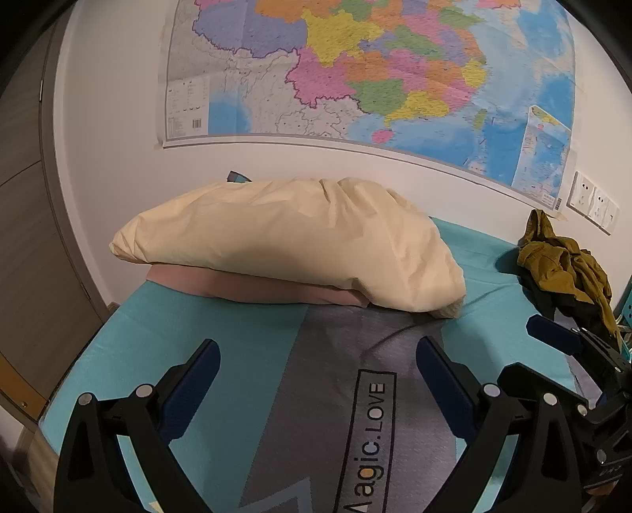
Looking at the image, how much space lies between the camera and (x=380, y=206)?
0.299 m

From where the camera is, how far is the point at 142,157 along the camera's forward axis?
465mm

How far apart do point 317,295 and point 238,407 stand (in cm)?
14.5

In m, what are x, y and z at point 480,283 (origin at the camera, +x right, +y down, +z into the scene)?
(0.268, 0.022, 0.333)

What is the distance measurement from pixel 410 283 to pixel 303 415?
6.62 inches

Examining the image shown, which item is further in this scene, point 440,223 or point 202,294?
point 440,223

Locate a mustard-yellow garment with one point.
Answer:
[560,257]

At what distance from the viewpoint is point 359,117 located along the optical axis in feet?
1.161

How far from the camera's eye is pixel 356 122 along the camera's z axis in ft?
1.179

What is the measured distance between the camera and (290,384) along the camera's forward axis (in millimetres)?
195

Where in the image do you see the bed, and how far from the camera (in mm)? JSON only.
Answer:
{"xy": [221, 331], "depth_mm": 233}

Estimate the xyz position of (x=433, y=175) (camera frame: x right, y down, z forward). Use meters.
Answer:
(0.210, -0.168, 0.378)

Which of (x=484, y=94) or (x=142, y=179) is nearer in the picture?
(x=484, y=94)

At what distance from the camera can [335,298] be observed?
268 millimetres

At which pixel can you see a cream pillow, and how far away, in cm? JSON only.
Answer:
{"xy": [284, 240], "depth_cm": 24.9}

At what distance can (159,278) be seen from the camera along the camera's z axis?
276mm

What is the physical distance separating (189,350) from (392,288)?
215 millimetres

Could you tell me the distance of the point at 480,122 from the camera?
312 mm

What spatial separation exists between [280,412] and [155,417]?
0.138 meters

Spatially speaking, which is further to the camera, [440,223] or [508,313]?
[440,223]
